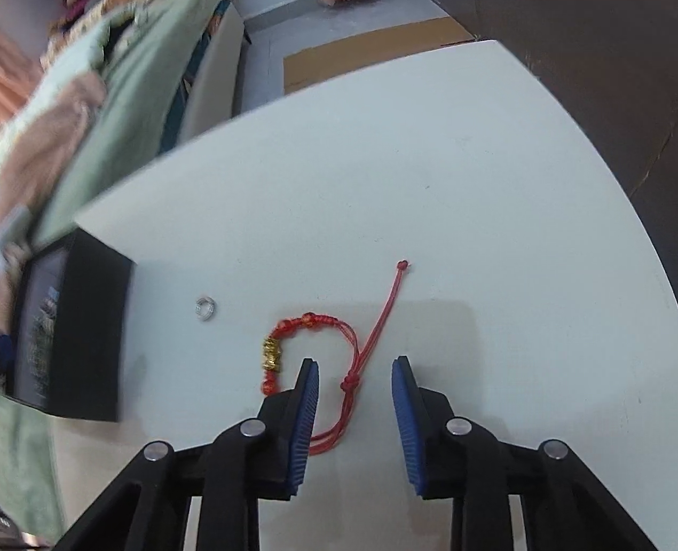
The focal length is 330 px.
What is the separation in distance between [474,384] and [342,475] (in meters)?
0.067

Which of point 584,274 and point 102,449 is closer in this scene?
point 584,274

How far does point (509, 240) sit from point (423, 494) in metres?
0.114

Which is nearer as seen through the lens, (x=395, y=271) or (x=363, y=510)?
(x=363, y=510)

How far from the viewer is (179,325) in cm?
17.4

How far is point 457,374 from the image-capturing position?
0.401 feet

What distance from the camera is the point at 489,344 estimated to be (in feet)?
0.400

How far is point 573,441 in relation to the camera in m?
0.094

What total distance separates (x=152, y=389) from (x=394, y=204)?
17.2cm

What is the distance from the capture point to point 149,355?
0.568 feet

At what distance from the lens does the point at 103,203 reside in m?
0.257

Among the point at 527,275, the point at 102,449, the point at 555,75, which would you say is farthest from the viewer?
the point at 555,75

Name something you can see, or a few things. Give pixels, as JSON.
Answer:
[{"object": "red bracelet", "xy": [332, 343]}, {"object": "ring", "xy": [205, 309]}]

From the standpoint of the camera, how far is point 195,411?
0.495 feet

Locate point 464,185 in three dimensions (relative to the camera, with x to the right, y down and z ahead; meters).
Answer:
(0.062, -0.045, 0.151)

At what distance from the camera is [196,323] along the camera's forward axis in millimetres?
171

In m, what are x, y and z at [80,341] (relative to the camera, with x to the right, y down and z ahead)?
(-0.156, 0.039, 0.149)
